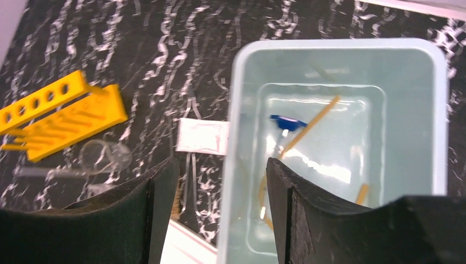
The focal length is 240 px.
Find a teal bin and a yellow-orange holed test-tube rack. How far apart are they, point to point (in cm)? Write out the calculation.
Teal bin: at (374, 145), depth ≈ 34.9 cm
Yellow-orange holed test-tube rack: at (94, 113), depth ≈ 46.8 cm
Offset across the image ≈ 48.6 cm
Depth offset = 46.8 − 34.9 = 11.9 cm
Total distance = √(offset across the image² + depth offset²) = √(48.6² + 11.9²) = 50.0 cm
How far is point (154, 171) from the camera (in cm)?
11.5
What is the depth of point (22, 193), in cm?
50.5
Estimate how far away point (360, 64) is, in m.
0.279
